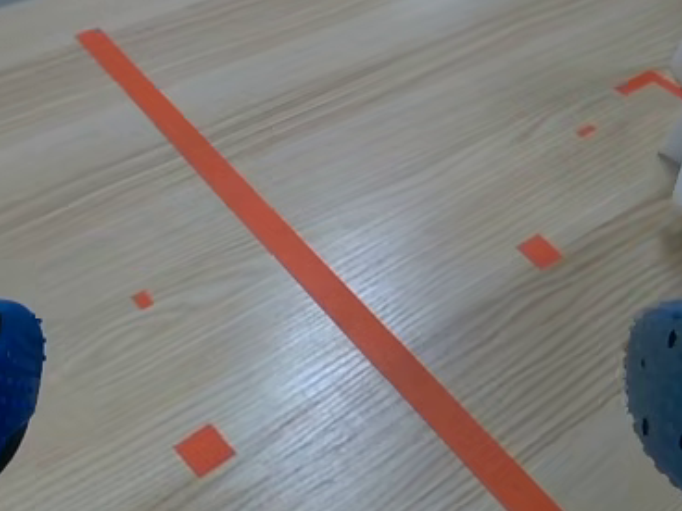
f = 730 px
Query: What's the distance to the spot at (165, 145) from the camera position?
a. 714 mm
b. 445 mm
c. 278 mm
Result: b
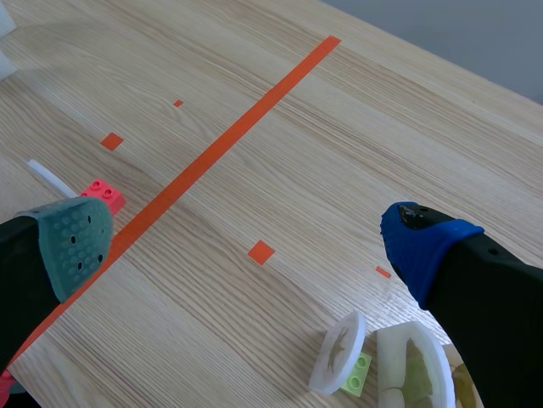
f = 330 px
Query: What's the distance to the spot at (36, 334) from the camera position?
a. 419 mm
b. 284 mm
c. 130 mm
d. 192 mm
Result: b
